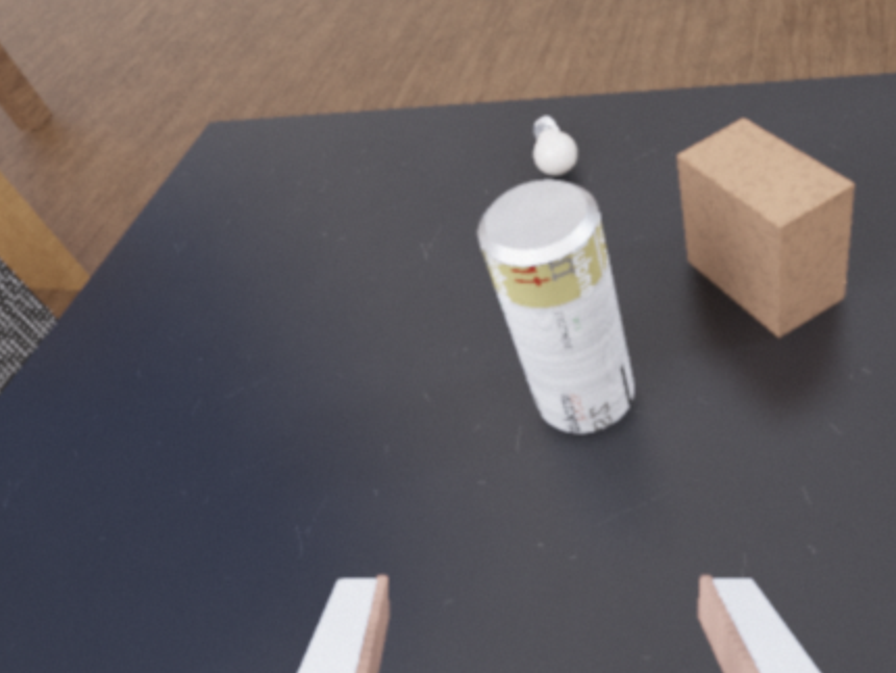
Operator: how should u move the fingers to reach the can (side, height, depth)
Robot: 24mm right, 4mm up and 223mm forward.
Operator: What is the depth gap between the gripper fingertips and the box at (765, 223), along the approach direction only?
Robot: Roughly 268mm.
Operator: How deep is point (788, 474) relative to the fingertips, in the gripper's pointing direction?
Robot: Roughly 237mm.
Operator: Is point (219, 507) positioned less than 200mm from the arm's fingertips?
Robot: No.
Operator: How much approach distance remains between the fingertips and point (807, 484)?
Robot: Roughly 231mm.
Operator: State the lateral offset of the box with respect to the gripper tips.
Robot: 126mm right.
